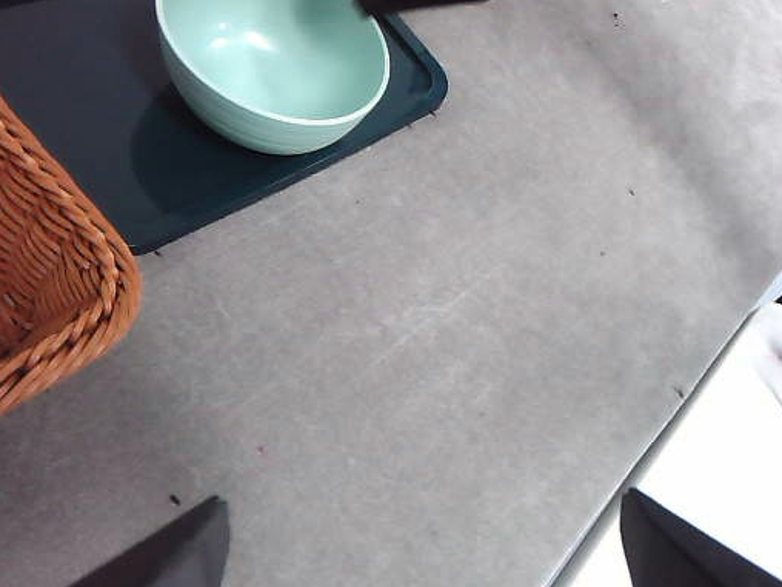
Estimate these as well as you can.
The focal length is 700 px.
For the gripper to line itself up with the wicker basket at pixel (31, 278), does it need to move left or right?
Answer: Left
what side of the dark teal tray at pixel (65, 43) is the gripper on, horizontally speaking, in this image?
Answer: Right
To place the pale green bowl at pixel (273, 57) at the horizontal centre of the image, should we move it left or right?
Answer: Right
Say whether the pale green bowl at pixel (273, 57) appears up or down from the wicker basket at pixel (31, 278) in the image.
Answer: Up
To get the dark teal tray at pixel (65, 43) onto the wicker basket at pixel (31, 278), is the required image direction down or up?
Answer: Down
